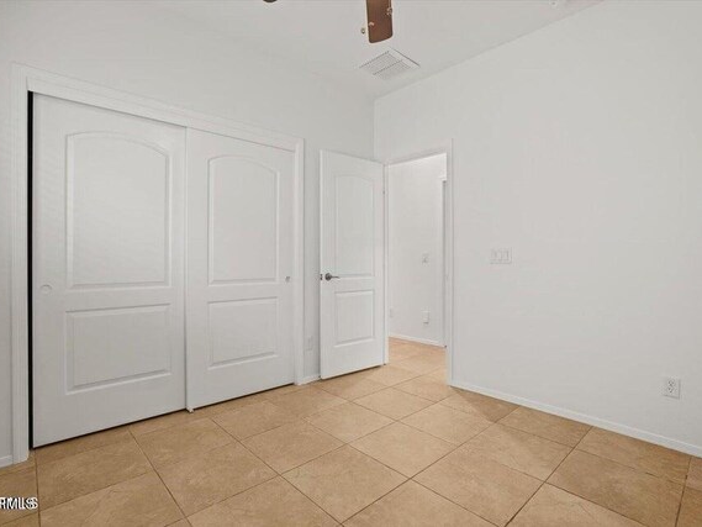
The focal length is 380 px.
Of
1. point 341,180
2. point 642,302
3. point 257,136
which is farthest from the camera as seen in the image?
point 341,180

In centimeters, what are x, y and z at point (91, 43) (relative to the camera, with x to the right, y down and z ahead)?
(-157, -133, 225)

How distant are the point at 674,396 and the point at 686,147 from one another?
4.74ft

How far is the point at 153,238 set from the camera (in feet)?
8.30

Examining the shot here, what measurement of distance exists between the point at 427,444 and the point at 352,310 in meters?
1.58

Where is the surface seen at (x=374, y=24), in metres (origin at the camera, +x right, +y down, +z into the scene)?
(0.11, -1.12, 1.78)

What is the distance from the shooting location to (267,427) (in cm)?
244

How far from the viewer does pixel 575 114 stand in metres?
2.63

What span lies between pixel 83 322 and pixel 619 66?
146 inches

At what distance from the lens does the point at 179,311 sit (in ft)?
8.67

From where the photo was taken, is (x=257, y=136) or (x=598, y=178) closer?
(x=598, y=178)

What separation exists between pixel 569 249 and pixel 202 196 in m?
2.62

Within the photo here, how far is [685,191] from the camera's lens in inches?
87.9

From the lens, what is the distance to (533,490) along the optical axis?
1815 mm

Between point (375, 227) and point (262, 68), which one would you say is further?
point (375, 227)

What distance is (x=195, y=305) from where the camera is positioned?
2703 mm

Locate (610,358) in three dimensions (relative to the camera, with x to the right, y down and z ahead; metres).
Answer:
(1.67, 0.61, 2.50)

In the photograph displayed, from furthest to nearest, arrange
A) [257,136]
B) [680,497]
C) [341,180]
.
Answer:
[341,180]
[257,136]
[680,497]

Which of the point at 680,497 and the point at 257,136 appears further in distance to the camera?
the point at 257,136

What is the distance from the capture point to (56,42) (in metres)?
2.14

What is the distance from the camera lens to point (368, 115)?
3941mm

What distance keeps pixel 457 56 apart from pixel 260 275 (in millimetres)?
2416

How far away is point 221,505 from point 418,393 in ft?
6.10
